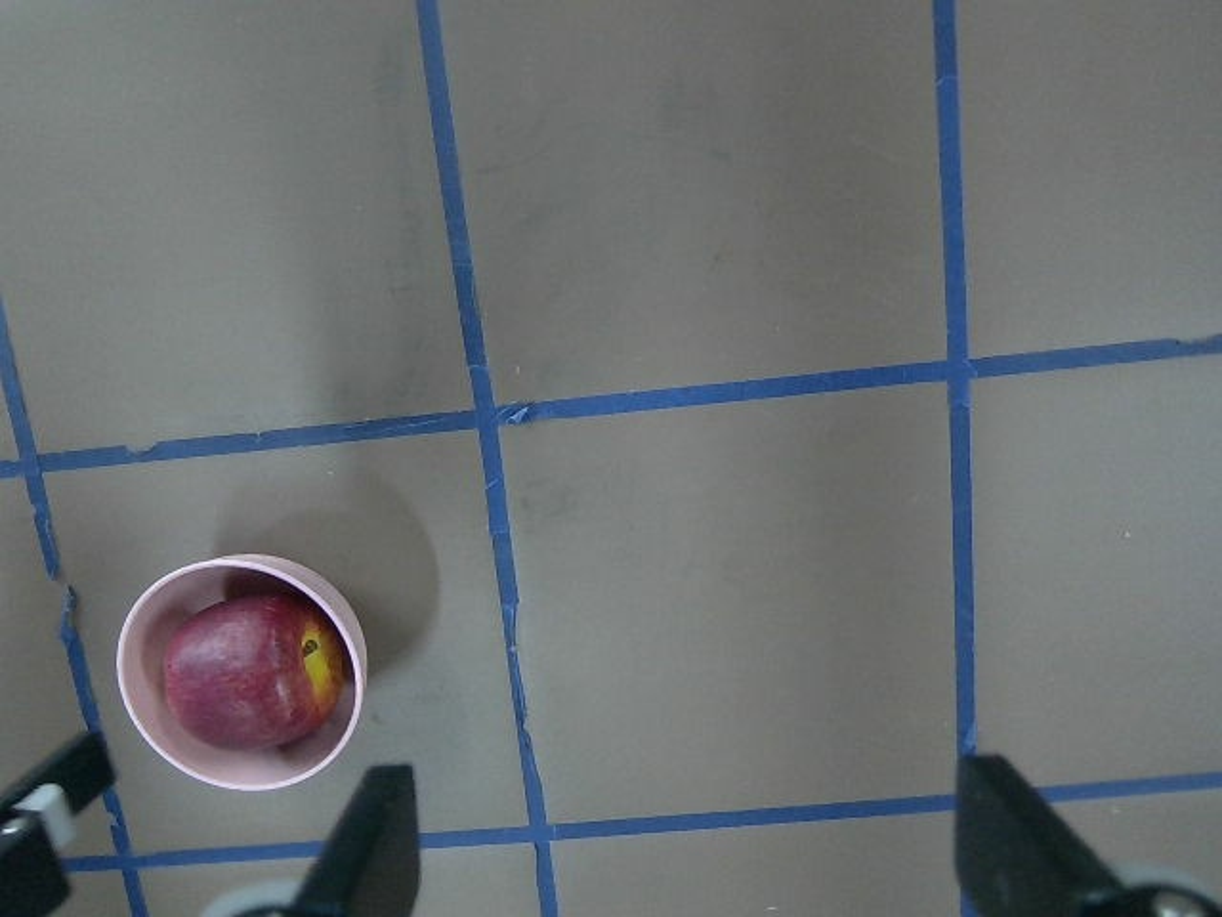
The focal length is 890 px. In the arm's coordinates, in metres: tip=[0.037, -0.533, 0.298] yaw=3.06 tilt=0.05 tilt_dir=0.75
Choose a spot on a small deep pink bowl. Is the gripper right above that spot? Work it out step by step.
Small deep pink bowl: pixel (201, 583)
Going straight down, the gripper lands at: (662, 492)
Offset right in the picture ~ -0.227 m
Offset up in the picture ~ -0.036 m
Picture right, in the arm's axes = (cos(yaw), sin(yaw)) = (cos(3.06), sin(3.06)) = (-0.997, 0.082)
Picture up, in the arm's axes = (-sin(yaw), cos(yaw)) = (-0.082, -0.997)
Move = offset right * picture right + offset up * picture up = -0.227 * (-0.997, 0.082) + (-0.036) * (-0.082, -0.997) = (0.229, 0.017) m
New position = tip + move = (0.037, -0.533) + (0.229, 0.017) = (0.266, -0.516) m
Length of the move = sqrt(0.229**2 + 0.017**2) = 0.230 m
Lined up (within 0.02 m)? 0.230 >= 0.02, so no
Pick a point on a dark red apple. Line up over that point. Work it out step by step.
Dark red apple: pixel (256, 660)
Going straight down, the gripper lands at: (662, 492)
Offset right in the picture ~ -0.190 m
Offset up in the picture ~ -0.066 m
Picture right, in the arm's axes = (cos(yaw), sin(yaw)) = (cos(3.06), sin(3.06)) = (-0.997, 0.082)
Picture up, in the arm's axes = (-sin(yaw), cos(yaw)) = (-0.082, -0.997)
Move = offset right * picture right + offset up * picture up = -0.190 * (-0.997, 0.082) + (-0.066) * (-0.082, -0.997) = (0.195, 0.050) m
New position = tip + move = (0.037, -0.533) + (0.195, 0.050) = (0.232, -0.483) m
Length of the move = sqrt(0.195**2 + 0.050**2) = 0.201 m
Lined up before the move (within 0.02 m)? 0.201 >= 0.02, so no
